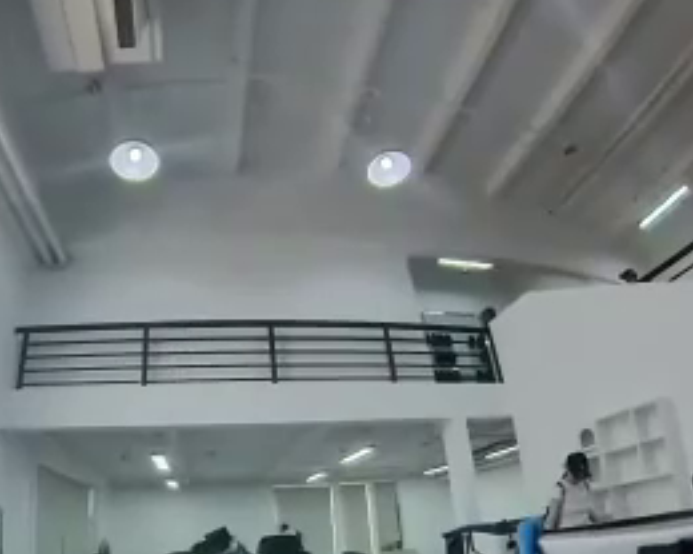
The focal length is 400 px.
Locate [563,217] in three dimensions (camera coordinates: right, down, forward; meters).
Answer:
(3.856, -1.191, 7.500)

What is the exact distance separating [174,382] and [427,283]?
165.88 inches

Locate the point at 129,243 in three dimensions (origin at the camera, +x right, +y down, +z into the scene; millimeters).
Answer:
(-2648, -550, 4670)

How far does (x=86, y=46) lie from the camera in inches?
119.33

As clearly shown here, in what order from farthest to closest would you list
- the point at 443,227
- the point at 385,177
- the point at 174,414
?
the point at 443,227, the point at 385,177, the point at 174,414

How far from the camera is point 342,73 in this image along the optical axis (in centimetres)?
489.0

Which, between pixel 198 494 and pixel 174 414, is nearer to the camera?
pixel 174 414

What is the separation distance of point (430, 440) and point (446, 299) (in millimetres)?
2234

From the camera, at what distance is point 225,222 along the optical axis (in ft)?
17.12

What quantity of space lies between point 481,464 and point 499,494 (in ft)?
2.04

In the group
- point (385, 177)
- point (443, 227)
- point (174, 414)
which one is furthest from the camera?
point (443, 227)

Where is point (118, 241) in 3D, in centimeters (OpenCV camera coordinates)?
(-279.1, -60.0, 465.2)

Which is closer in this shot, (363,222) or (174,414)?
(174,414)

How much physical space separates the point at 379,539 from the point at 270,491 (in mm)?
2090

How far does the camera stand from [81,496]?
4.75 meters

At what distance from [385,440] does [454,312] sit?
7.758 ft

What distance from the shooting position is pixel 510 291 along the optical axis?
7.07 m

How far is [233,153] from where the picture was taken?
5.21m

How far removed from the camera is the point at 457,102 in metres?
5.39

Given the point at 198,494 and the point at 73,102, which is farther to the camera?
the point at 198,494

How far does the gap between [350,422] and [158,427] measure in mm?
2035

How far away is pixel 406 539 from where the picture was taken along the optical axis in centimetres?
613.4

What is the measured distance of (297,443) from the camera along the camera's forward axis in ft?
14.90
